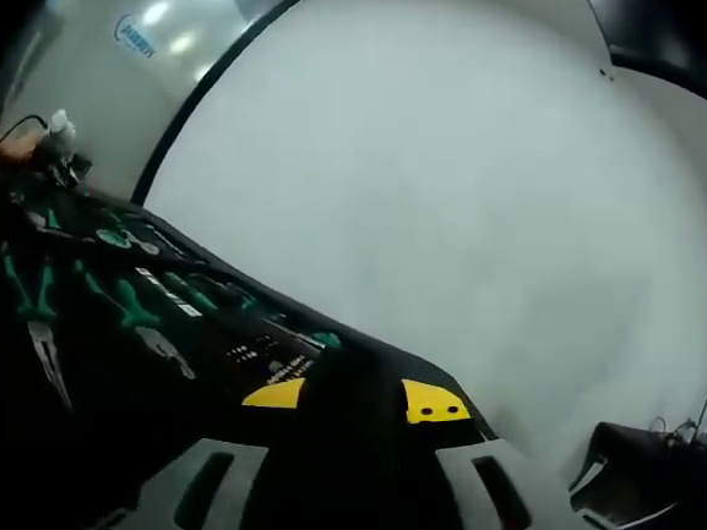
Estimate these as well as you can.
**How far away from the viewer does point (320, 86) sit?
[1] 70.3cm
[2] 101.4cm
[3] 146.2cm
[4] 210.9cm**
1

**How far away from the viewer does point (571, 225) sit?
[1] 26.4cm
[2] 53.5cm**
2

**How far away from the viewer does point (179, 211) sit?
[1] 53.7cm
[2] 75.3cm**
2

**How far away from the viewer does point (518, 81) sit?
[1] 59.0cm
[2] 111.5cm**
1

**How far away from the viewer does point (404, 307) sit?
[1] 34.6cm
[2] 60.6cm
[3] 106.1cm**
2

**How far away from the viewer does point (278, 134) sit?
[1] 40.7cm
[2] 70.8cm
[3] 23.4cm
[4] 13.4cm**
2

